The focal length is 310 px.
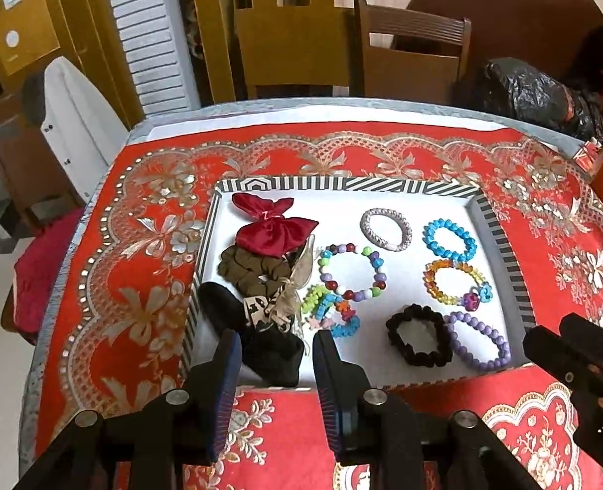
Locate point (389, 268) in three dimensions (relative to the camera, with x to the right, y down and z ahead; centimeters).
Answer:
(9.1, 2.3, 30.4)

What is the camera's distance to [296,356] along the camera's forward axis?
0.205m

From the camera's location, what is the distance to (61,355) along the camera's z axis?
0.234 metres

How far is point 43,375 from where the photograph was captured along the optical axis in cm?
21.8

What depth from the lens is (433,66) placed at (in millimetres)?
766

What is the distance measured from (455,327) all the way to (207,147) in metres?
0.410

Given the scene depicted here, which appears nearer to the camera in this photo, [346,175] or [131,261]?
[131,261]

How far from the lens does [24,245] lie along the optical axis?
125.9 centimetres

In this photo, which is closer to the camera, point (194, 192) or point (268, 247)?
point (268, 247)

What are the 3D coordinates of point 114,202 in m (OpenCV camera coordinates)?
(-0.260, -0.064, 0.370)

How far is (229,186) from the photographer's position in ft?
1.117

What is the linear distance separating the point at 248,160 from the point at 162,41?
2.400 ft

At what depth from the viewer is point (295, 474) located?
19.0 cm

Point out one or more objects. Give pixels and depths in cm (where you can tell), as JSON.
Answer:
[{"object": "blue bracelet", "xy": [432, 238]}, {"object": "table", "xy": [302, 457], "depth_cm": 19.9}]

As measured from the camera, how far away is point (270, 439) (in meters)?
0.207

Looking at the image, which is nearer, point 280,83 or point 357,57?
point 357,57

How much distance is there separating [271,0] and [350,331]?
3.035 feet

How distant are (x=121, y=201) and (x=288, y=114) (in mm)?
305
